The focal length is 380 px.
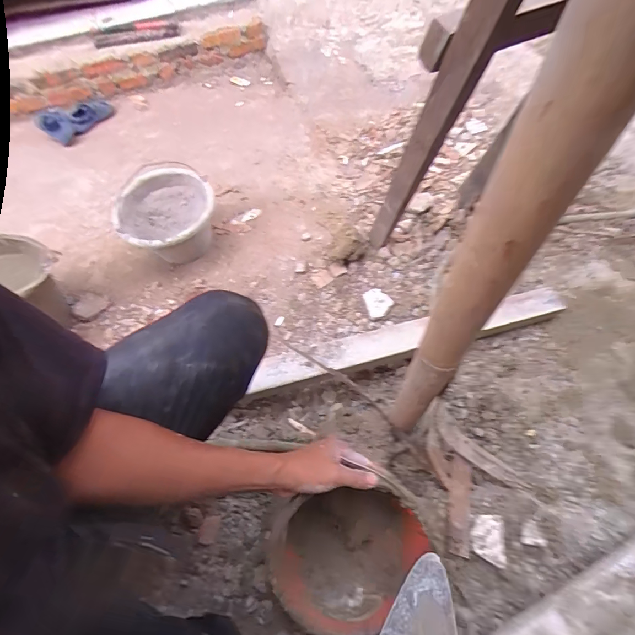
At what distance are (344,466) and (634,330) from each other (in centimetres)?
72.3

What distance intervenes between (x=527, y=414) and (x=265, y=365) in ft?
1.729

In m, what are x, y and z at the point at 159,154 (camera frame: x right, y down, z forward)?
(-0.572, -0.588, 1.373)

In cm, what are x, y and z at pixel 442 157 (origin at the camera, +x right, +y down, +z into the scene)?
(40.9, -52.1, 124.2)

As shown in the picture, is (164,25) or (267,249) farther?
(164,25)

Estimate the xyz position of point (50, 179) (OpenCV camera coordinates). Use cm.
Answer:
(-86.3, -44.5, 123.3)

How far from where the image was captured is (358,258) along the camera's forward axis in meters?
1.050

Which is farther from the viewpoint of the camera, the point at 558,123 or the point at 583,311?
the point at 583,311

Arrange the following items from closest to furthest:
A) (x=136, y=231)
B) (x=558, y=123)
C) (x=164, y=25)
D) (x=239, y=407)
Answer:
(x=558, y=123), (x=239, y=407), (x=136, y=231), (x=164, y=25)

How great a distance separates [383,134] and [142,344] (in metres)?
1.203

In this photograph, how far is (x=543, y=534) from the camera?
2.016 feet

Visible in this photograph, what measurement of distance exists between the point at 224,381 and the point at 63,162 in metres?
1.240

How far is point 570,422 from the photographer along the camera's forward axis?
28.11 inches

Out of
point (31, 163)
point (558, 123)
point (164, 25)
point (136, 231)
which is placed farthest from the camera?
point (164, 25)

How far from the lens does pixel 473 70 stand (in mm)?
536

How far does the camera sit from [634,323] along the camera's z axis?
0.809 metres

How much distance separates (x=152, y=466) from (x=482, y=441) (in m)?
0.627

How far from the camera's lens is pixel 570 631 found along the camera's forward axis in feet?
1.522

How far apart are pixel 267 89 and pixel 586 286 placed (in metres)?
1.340

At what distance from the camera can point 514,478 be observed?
2.236 ft

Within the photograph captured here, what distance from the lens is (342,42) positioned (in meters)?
1.593

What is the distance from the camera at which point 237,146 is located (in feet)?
4.509

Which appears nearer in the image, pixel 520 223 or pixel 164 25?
pixel 520 223
